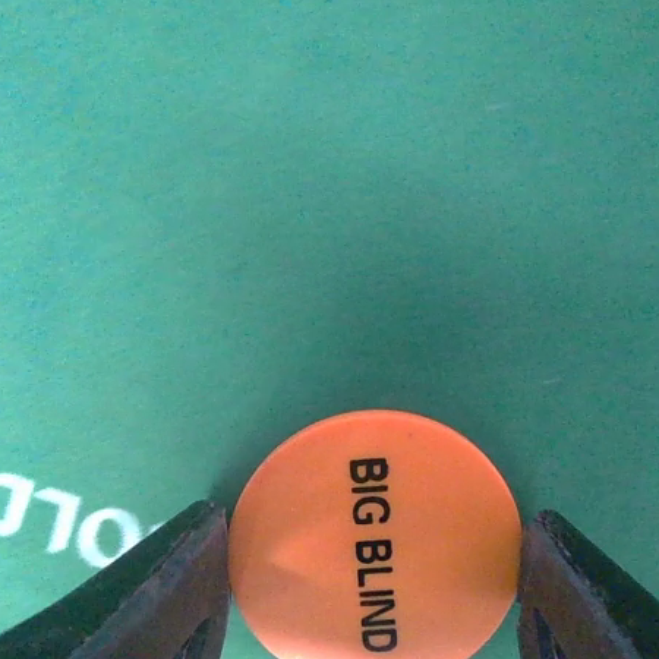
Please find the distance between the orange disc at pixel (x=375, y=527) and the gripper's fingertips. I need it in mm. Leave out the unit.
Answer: 6
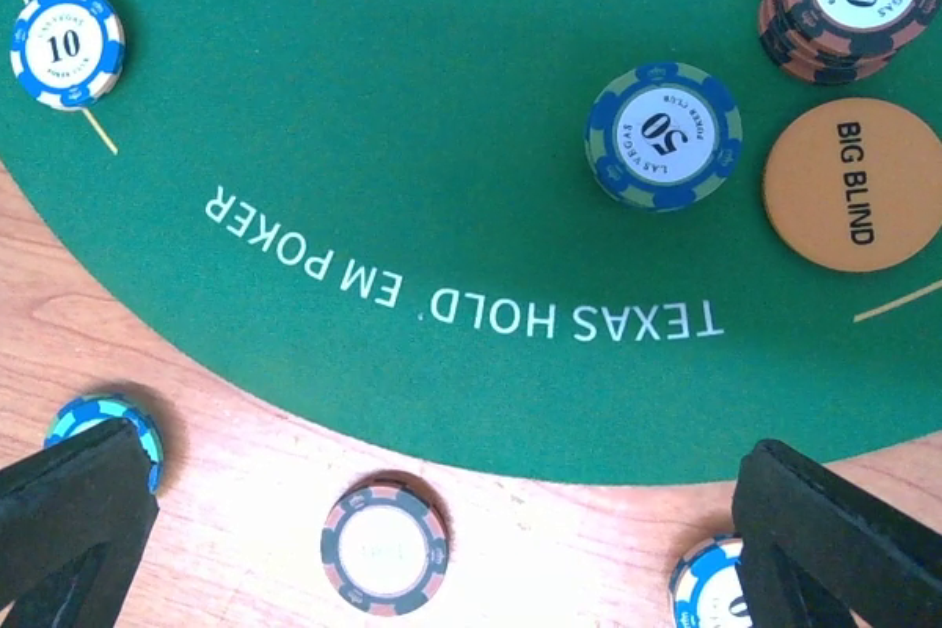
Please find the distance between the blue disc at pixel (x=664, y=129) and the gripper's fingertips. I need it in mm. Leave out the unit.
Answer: 114
